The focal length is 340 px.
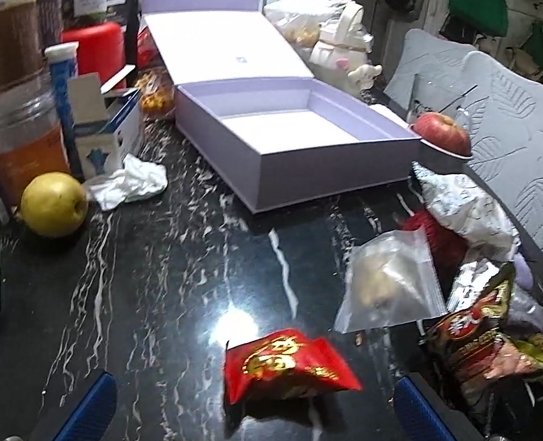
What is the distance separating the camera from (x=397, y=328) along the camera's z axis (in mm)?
216

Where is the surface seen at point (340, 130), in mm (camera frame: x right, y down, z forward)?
(100, -133, 475)

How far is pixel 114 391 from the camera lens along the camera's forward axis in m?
0.095

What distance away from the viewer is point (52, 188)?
8.66 inches

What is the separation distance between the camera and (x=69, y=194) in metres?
0.228

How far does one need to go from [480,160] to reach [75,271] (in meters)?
0.679

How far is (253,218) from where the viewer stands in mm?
292

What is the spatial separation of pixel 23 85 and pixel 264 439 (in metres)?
0.322

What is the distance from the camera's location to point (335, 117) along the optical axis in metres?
0.482

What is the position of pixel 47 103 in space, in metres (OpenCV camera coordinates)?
(-0.191, -0.112, 0.235)

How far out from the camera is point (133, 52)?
452 millimetres

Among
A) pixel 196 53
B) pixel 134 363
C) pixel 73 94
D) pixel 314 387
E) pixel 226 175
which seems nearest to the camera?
pixel 314 387

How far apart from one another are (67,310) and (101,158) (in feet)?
0.508

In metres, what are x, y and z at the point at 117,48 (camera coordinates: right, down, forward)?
(-0.178, -0.217, 0.338)

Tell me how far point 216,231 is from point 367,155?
171 millimetres

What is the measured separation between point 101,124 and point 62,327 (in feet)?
0.591

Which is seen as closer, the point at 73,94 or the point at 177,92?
the point at 73,94

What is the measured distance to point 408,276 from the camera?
19.8 cm

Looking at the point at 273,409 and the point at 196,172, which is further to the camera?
the point at 196,172

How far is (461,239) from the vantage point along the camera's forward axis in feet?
0.751

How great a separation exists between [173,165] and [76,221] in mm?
136

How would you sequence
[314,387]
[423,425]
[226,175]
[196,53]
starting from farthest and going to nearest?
[196,53], [226,175], [314,387], [423,425]

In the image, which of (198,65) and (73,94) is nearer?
(73,94)
